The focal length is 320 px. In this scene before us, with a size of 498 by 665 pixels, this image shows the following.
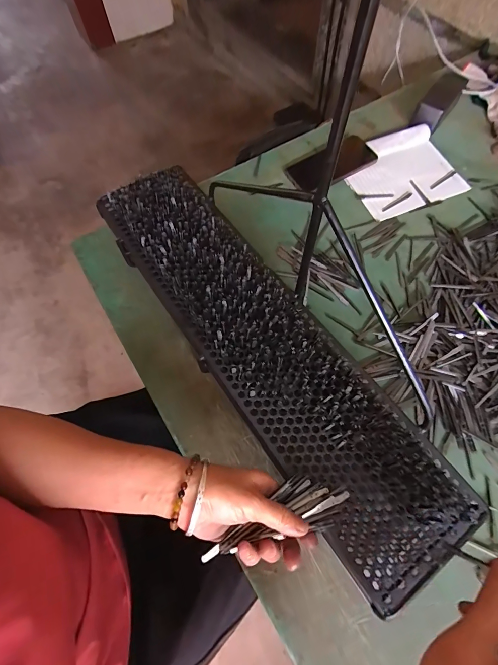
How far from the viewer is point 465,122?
65.3 cm

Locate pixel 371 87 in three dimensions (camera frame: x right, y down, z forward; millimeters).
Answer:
(472, -942, 1237)

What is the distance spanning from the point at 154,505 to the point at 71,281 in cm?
117.7

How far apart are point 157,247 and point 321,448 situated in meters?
0.32

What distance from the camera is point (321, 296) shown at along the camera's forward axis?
496 millimetres

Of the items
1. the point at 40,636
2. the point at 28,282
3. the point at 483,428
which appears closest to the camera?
the point at 40,636

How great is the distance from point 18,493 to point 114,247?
1.247 feet

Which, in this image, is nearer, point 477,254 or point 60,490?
point 60,490

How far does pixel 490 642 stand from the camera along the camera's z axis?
7.86 inches

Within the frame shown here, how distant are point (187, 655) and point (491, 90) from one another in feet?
3.54

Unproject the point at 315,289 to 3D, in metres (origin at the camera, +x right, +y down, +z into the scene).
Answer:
(0.103, -0.066, 0.499)

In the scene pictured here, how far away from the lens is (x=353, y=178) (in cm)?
58.5

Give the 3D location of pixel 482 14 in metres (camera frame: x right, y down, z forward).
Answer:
(0.561, -0.761, 0.770)

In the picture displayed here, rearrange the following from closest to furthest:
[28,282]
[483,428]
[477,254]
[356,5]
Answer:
[483,428]
[477,254]
[356,5]
[28,282]

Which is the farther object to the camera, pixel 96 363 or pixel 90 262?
pixel 96 363

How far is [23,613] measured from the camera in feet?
0.66

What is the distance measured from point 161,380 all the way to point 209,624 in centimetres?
28.3

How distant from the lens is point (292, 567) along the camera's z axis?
0.27 meters

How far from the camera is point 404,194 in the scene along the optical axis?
22.70 inches

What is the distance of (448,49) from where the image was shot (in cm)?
88.3

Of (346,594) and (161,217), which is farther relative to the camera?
(161,217)

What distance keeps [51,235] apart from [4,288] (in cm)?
27.7

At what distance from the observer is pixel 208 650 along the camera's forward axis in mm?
362
